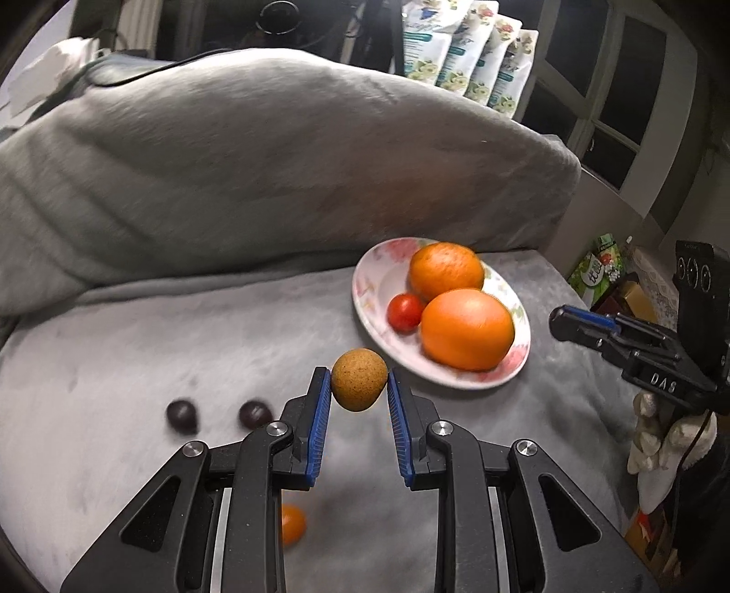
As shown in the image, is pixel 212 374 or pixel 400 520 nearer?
pixel 400 520

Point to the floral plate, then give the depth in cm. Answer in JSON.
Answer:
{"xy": [372, 292], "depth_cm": 24.2}

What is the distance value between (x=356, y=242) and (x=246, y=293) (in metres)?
0.113

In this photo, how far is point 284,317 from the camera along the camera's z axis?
22.9 cm

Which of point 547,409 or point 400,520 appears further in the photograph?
point 547,409

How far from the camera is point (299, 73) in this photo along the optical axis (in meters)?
0.141

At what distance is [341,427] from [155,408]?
0.136 metres

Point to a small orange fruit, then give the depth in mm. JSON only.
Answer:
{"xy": [292, 523], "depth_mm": 115}

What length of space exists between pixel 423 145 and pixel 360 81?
3.14 inches

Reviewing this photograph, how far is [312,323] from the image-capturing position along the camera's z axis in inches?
9.09

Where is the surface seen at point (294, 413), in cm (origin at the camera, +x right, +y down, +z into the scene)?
(-2.3, 3.8, 8.9)

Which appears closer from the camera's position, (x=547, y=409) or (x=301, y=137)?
(x=301, y=137)

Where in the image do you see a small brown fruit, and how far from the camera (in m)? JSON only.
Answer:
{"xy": [359, 384], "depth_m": 0.112}

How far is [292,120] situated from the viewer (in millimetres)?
156

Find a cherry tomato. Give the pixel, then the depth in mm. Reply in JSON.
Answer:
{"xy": [404, 311], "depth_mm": 227}

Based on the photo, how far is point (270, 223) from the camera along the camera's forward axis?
213mm

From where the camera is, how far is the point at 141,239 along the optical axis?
0.566ft

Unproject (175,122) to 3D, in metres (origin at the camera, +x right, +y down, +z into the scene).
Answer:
(-0.118, -0.115, 0.122)

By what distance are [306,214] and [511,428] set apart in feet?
0.811

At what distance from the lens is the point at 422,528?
133mm

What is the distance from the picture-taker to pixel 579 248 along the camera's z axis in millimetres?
571
